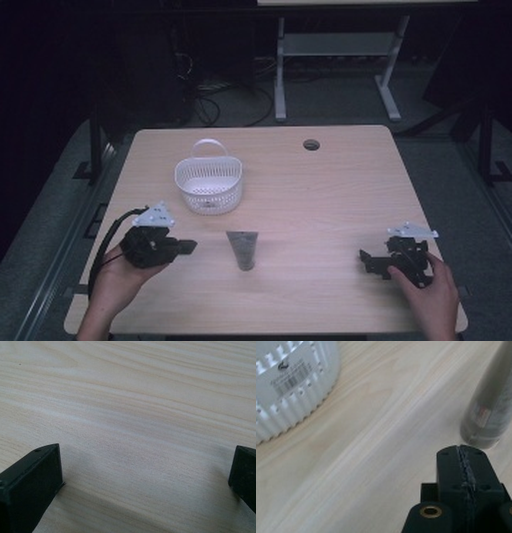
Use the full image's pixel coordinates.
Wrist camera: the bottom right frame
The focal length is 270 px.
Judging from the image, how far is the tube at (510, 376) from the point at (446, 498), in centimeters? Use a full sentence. A straight line from the tube at (510, 376) to the point at (446, 498) would be 11.8 centimeters long.
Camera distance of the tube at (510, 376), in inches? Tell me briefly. The tube at (510, 376) sits 6.3 inches from the camera.
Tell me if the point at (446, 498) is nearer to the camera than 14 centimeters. Yes
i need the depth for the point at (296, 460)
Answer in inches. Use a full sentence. The point at (296, 460) has a depth from the camera of 9.3 inches.
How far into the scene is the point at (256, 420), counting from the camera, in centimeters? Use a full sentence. The z-distance from the camera to the point at (256, 420) is 21.4 centimeters.
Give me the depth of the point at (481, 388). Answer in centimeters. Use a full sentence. Seen from the camera, the point at (481, 388) lies at a depth of 18.6 centimeters.
